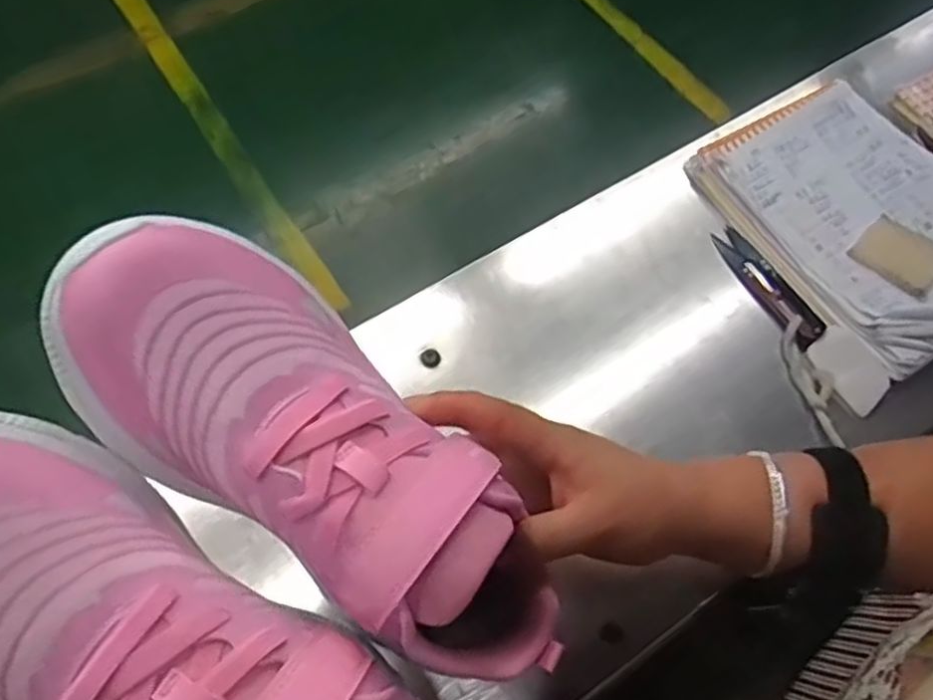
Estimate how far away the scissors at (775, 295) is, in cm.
49.9
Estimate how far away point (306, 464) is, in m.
0.241
